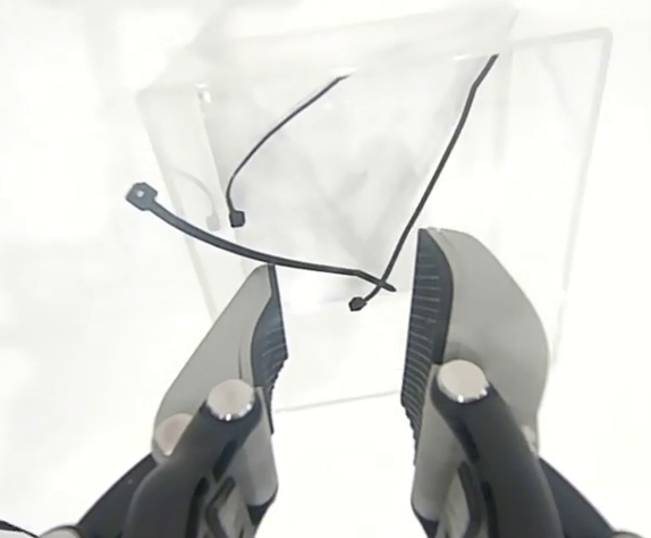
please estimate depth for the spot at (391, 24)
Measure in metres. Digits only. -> 0.132
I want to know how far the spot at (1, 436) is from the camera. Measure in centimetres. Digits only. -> 20.6
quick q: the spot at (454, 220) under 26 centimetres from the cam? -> Yes.
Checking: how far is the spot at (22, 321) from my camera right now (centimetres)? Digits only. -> 17.6
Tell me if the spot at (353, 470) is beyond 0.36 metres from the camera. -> No.
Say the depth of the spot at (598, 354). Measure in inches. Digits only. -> 8.0
